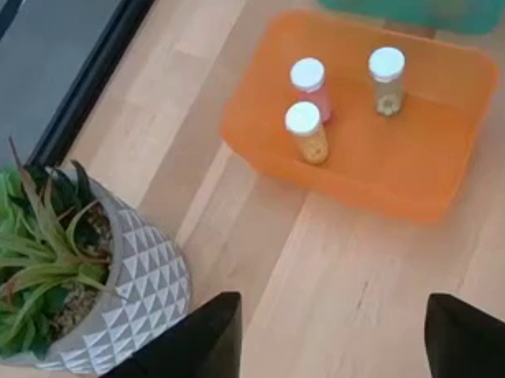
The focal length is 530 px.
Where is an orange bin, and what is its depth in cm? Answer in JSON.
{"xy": [390, 171], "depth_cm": 44.3}
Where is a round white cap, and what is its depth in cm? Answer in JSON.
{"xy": [306, 71], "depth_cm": 41.7}
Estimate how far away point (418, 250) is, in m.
0.417
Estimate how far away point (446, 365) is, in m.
0.093
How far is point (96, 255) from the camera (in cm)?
33.0
